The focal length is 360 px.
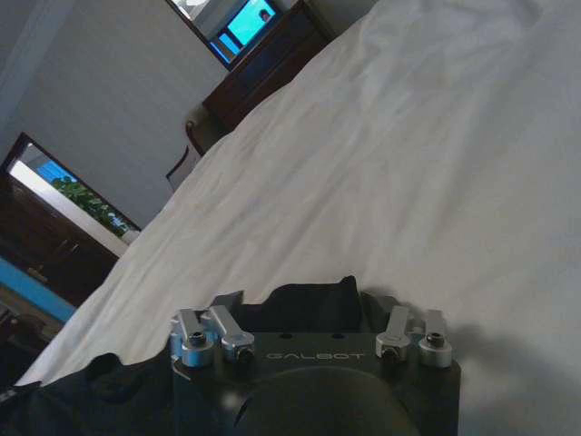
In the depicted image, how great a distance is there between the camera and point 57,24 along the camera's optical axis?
3.191 m

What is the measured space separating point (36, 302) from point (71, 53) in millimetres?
2818

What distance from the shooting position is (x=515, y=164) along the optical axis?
6.76 inches

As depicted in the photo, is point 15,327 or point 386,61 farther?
point 15,327

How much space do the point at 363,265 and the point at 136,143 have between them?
3981 mm

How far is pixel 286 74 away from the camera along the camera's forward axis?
8.922 feet

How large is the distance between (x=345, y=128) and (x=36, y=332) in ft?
11.200

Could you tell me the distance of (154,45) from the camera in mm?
3187

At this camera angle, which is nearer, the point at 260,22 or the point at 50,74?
the point at 260,22

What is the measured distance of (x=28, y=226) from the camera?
4120mm

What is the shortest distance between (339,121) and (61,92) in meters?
4.039

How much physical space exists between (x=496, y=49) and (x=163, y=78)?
3.531 m

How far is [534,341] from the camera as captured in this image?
12.1cm

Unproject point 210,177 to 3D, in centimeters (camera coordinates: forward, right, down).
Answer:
(89.8, -19.3, -10.9)

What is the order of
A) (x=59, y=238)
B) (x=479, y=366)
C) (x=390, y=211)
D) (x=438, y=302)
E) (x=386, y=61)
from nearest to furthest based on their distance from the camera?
(x=479, y=366), (x=438, y=302), (x=390, y=211), (x=386, y=61), (x=59, y=238)

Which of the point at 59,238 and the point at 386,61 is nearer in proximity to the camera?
the point at 386,61

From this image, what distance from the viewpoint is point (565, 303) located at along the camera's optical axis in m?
0.121

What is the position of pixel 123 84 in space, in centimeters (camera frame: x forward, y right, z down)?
(342.0, -157.5, -132.5)

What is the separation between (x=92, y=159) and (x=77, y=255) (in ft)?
4.177

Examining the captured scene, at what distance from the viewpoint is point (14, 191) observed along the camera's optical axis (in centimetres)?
418.6

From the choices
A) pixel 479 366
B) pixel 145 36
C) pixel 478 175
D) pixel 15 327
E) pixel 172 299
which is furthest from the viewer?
pixel 145 36

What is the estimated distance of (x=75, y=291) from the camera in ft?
13.757

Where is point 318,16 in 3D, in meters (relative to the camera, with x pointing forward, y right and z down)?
(2.642, 0.238, -1.527)
